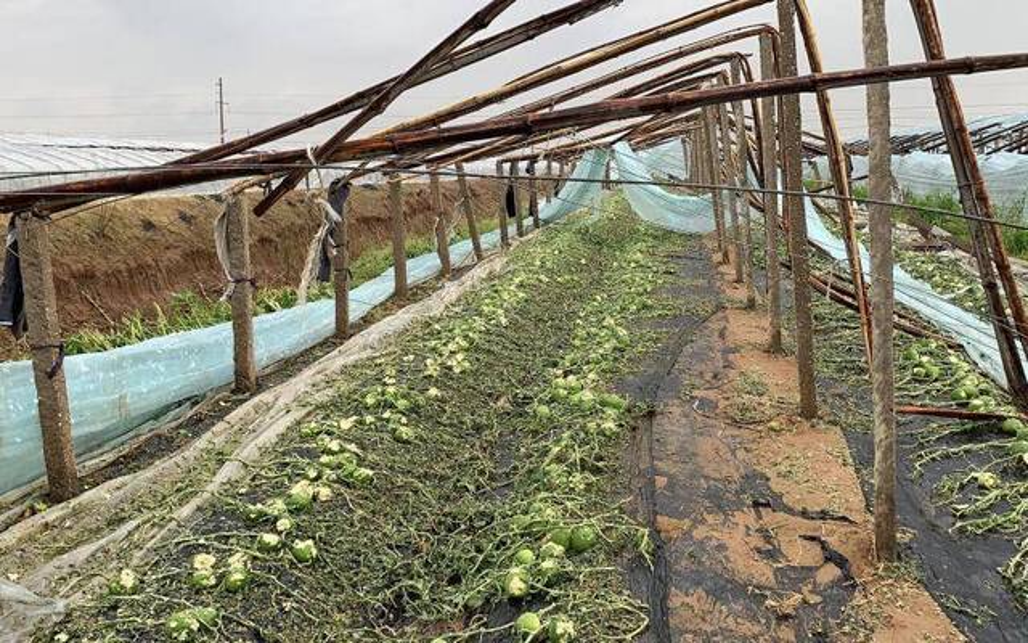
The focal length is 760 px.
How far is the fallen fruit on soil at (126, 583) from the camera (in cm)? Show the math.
Edges: (108, 581), (139, 581)
Physical size ≈ 14.7 cm
Apparent size = 139 − 108 = 31 px
Depth = focal length × physical size / apparent size = 760 × 14.7 / 31 = 360.4 cm
